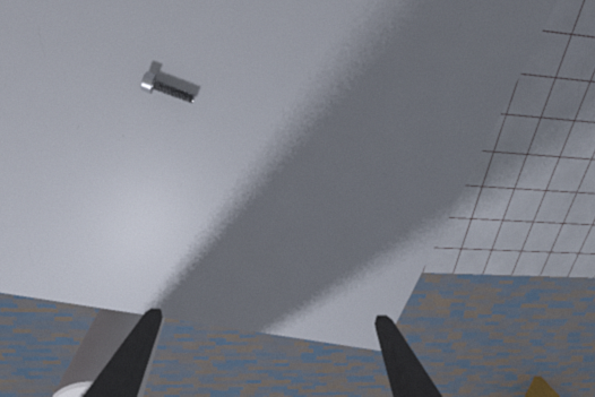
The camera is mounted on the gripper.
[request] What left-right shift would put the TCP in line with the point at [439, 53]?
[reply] 13.3 centimeters right
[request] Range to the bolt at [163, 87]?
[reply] approximately 25.9 centimeters
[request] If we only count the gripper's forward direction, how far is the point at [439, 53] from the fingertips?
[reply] approximately 23.0 centimeters
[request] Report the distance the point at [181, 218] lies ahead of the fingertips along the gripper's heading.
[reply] approximately 18.7 centimeters
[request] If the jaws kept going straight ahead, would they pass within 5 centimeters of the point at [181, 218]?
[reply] no
